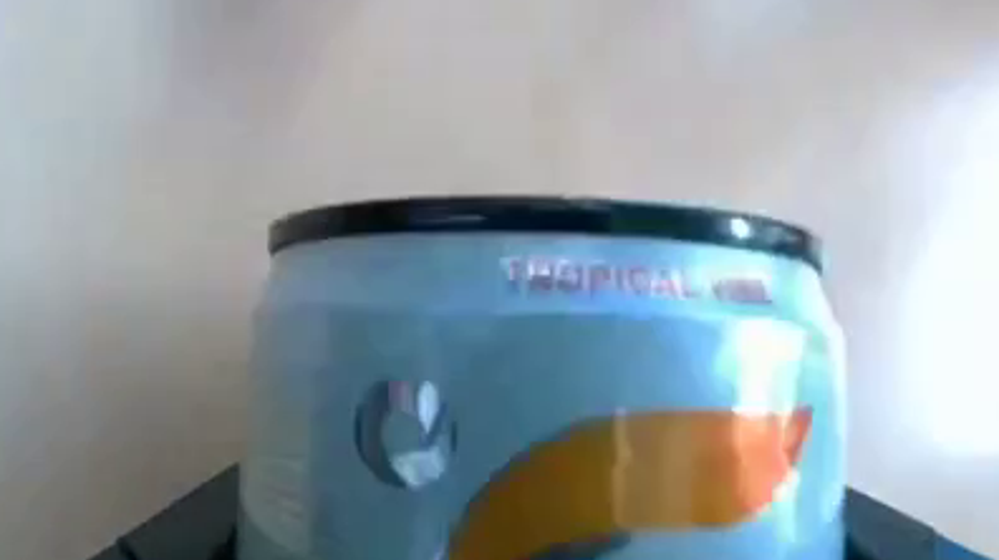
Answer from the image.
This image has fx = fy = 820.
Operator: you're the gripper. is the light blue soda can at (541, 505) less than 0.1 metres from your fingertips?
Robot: Yes
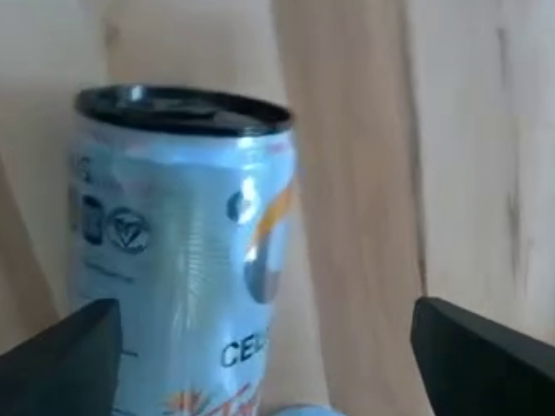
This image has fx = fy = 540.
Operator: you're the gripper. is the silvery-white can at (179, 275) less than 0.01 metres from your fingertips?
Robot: No
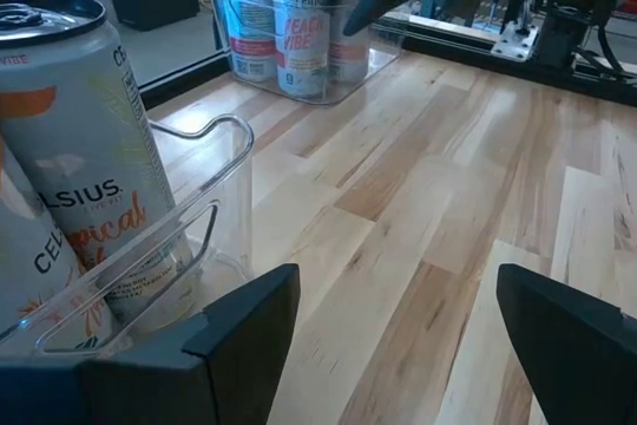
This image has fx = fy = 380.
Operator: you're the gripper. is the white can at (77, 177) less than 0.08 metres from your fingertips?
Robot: No
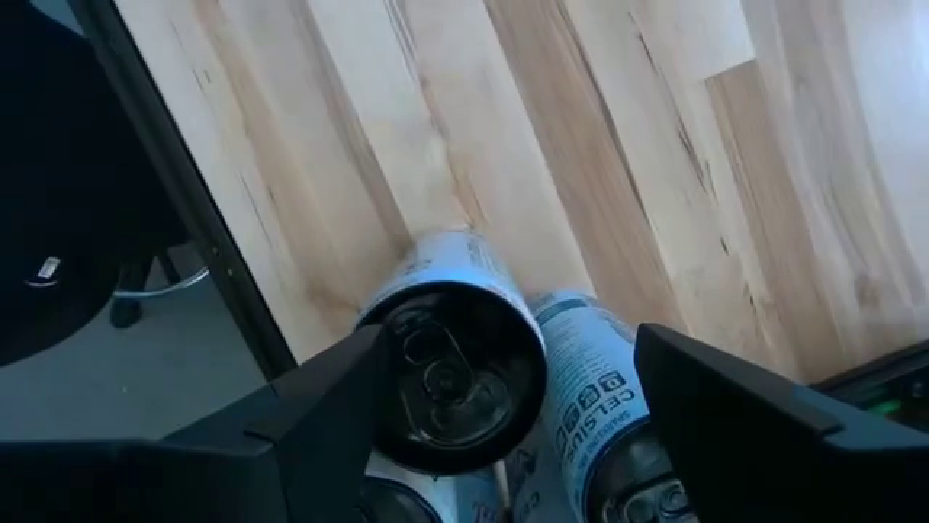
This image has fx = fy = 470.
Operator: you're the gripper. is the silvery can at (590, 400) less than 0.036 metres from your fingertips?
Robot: No
